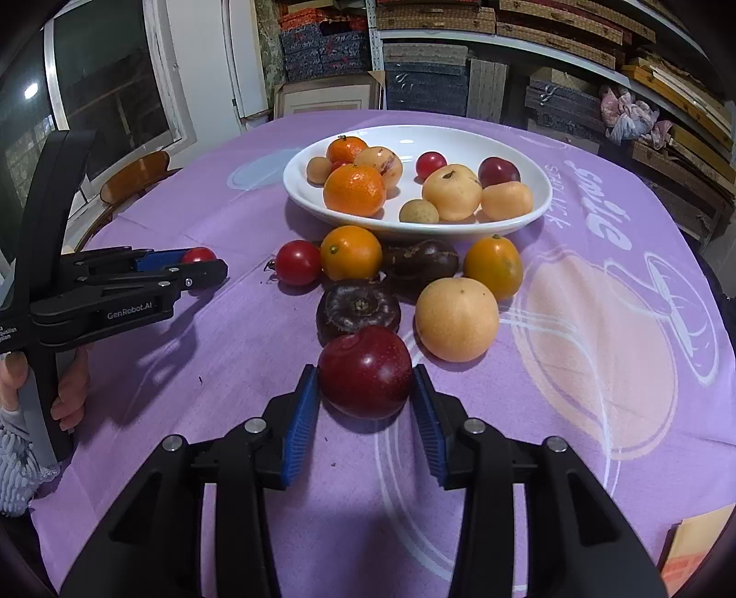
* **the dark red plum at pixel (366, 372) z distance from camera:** 0.10 m.
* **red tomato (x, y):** (297, 262)
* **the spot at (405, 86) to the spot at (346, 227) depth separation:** 0.87 m.
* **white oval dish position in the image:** (459, 140)
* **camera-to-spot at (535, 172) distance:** 0.22 m.
